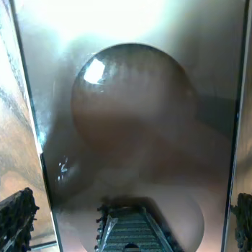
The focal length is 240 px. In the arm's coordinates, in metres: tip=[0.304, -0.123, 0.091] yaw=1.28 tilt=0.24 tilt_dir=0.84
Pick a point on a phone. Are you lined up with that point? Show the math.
Phone: at (131, 102)
Going straight down, the gripper lands at: (138, 206)
Offset right in the picture: about 0.016 m, ignoring height (the point only appears left of the landing spot because of the viewpoint)
Offset up in the picture: about -0.004 m
Picture right, in the arm's axes = (cos(yaw), sin(yaw)) = (cos(1.28), sin(1.28)) = (0.287, 0.958)
Picture up, in the arm's axes = (-sin(yaw), cos(yaw)) = (-0.958, 0.287)
Move = offset right * picture right + offset up * picture up = 0.016 * (0.287, 0.958) + (-0.004) * (-0.958, 0.287) = (0.008, 0.014) m
Goal = tip + move = (0.304, -0.123) + (0.008, 0.014) = (0.312, -0.109) m
Length of the move = sqrt(0.008^2 + 0.014^2) = 0.016 m
Lined up (within 0.02 m)? 0.016 < 0.02, so yes
